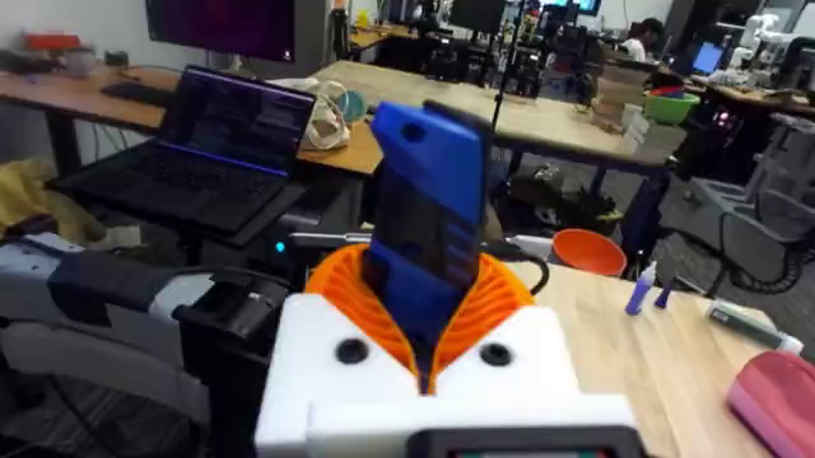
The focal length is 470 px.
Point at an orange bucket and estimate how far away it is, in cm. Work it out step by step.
Position in the image: (587, 249)
Edges: (553, 239), (625, 263)
Size in pixels = √((625 − 553)² + (263 − 239)²) = 76 px
Physical size ≈ 14.9 cm
Depth = focal length × physical size ÷ size in pixels = 470 × 14.9 ÷ 76 = 92.1 cm
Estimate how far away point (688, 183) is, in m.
3.447
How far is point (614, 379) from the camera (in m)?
0.642
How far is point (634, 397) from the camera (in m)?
0.621
